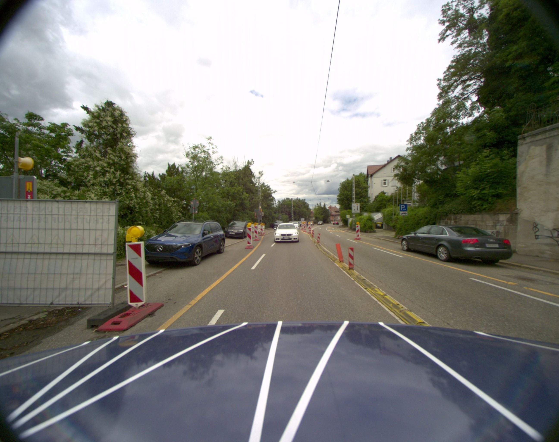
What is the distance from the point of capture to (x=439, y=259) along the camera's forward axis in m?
7.60

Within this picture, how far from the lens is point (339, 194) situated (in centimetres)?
5151

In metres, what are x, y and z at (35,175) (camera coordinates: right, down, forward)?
(-13.56, -2.66, 10.86)

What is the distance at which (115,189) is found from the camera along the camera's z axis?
11.0m

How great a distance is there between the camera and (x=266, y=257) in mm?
9306

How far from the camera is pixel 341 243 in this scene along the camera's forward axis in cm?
1415

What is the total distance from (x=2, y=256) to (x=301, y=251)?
944 cm

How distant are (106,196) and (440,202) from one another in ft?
65.1

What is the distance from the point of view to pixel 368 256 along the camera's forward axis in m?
9.00

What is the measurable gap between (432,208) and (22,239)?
1777 cm

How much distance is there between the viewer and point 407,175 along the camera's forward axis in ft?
46.9

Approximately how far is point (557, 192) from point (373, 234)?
1700 centimetres

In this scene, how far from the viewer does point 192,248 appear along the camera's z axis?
271 inches

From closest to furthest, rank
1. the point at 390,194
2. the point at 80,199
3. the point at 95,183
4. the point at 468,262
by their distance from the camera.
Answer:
the point at 468,262
the point at 80,199
the point at 95,183
the point at 390,194

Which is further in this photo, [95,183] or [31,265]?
[95,183]

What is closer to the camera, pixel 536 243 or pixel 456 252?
pixel 456 252

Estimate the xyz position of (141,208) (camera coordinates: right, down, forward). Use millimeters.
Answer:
(-8397, -874, 11862)

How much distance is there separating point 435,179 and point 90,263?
54.5 feet

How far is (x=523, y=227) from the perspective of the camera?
310 inches

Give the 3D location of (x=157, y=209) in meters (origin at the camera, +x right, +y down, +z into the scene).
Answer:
(-8.53, -0.94, 13.59)

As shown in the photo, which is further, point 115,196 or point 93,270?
point 115,196

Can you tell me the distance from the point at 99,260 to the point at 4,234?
5.38 feet

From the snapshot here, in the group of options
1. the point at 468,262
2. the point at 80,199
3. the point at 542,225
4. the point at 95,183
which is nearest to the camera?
the point at 468,262
